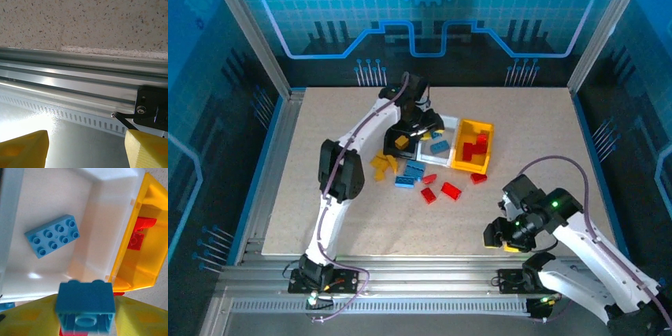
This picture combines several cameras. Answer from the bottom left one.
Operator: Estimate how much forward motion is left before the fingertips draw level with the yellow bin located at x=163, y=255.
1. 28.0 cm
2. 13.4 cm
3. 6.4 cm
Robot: 2. 13.4 cm
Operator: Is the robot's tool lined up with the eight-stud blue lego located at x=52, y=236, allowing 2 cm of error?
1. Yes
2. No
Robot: 2. No
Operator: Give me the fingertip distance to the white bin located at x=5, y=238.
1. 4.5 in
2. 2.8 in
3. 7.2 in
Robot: 2. 2.8 in
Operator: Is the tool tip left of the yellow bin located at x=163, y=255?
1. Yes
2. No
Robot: 1. Yes
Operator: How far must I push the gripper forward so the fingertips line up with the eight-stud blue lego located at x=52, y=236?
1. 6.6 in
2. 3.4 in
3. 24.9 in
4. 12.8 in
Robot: 2. 3.4 in
